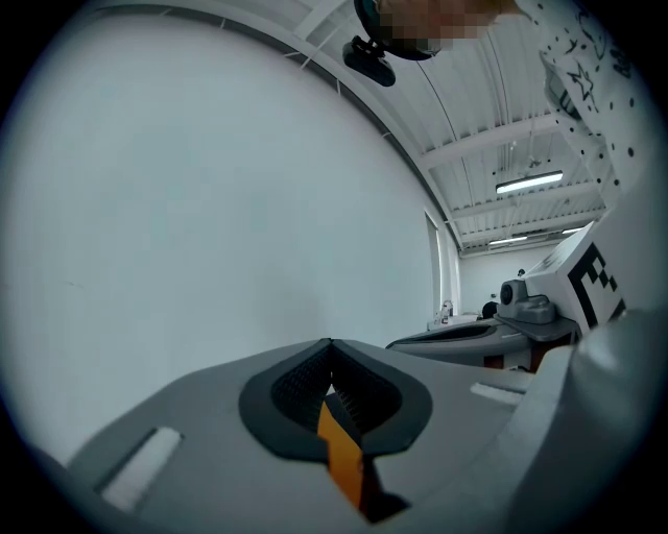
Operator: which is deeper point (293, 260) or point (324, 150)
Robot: point (324, 150)
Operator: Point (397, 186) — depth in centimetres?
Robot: 127
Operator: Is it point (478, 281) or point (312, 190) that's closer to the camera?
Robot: point (312, 190)
